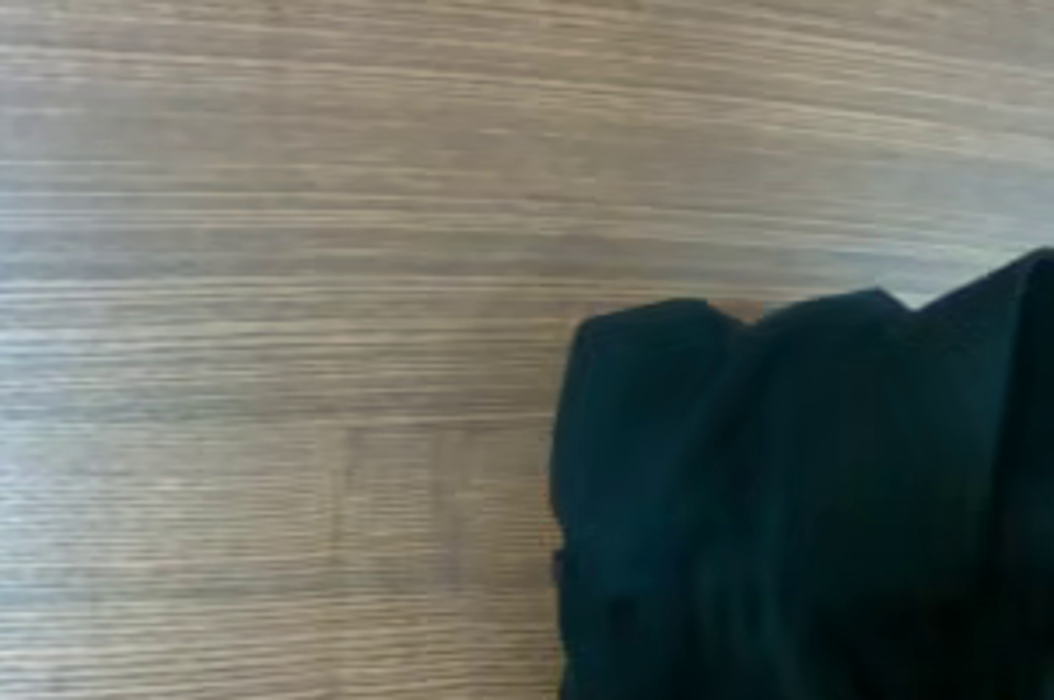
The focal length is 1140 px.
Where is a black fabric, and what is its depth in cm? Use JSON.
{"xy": [849, 477], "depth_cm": 34.4}
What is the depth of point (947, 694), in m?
0.336
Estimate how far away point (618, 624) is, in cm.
35.3
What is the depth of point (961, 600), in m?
0.334
